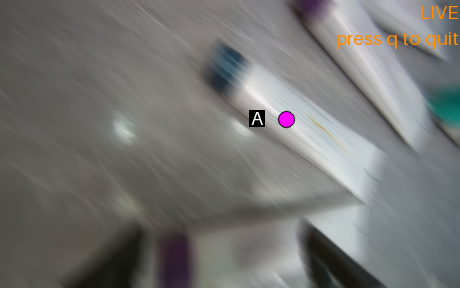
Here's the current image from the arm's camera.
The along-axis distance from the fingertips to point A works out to 4.1 centimeters.
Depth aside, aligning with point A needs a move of 4.1 centimeters right and 5.1 centimeters up.
